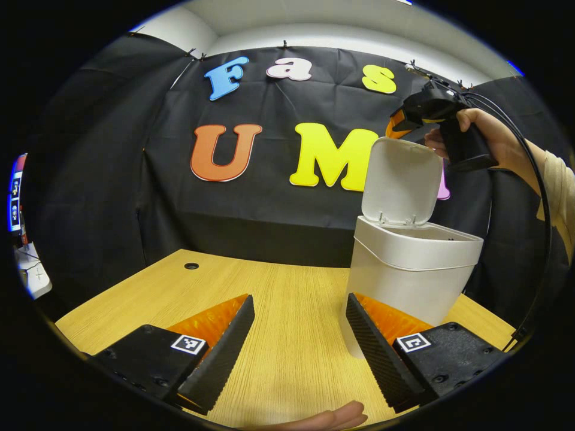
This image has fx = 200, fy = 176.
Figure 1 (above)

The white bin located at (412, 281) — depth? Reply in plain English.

It's roughly 181 millimeters from the lens.

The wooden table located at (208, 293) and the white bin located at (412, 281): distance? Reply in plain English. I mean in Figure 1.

My estimate is 437 millimeters.

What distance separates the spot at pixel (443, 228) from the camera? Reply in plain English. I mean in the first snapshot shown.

I'd estimate 273 millimeters.

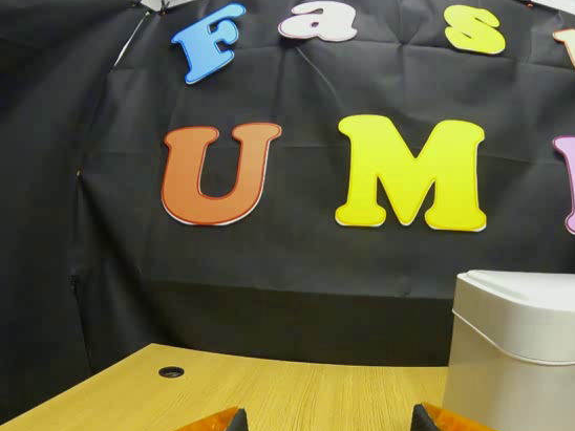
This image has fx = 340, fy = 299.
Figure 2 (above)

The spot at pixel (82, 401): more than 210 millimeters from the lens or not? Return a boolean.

true

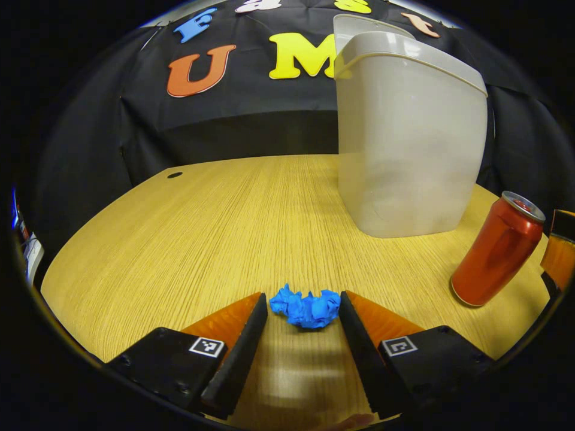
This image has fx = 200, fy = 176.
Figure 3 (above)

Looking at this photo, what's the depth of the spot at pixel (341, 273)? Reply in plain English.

169 millimeters from the camera.

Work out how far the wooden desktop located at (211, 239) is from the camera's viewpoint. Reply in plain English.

The camera is 225 millimeters from the wooden desktop located at (211, 239).

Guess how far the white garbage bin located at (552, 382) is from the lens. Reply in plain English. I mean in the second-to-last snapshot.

153 millimeters.

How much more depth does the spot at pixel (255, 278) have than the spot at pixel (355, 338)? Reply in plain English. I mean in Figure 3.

That's about 85 millimeters.

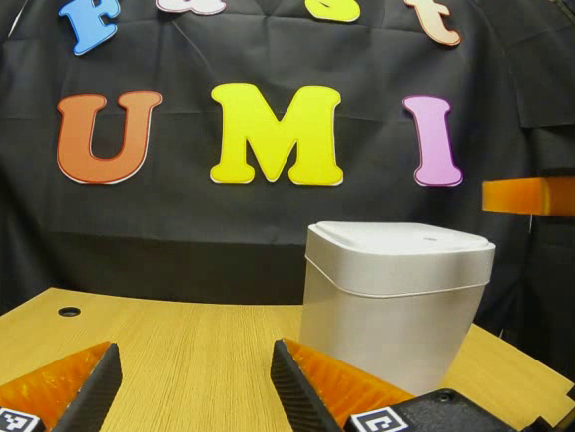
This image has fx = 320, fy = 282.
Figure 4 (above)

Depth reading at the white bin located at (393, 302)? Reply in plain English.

The white bin located at (393, 302) sits about 276 millimeters away.

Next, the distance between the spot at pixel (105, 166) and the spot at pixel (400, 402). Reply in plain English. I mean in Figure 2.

I get 854 millimeters.

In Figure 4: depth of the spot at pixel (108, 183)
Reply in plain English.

Around 652 millimeters.

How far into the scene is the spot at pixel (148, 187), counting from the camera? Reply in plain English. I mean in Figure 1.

The spot at pixel (148, 187) sits about 634 millimeters away.

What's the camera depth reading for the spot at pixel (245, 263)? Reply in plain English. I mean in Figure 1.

Its depth is about 623 millimeters.

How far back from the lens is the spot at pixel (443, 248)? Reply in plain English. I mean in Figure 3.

Maybe 179 millimeters.

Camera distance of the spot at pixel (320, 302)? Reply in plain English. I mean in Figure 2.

I'd say 629 millimeters.

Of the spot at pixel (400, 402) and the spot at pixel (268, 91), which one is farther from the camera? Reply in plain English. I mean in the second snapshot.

The spot at pixel (268, 91) is more distant.

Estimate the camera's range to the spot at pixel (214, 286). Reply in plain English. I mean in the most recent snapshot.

It's 696 millimeters away.

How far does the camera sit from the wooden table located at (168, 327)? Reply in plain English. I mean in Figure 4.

Approximately 534 millimeters.

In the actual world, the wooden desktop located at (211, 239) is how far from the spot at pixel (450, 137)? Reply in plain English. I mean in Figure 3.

roughly 304 millimeters

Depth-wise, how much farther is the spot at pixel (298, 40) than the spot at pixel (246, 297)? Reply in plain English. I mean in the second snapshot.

It's 114 millimeters farther away.

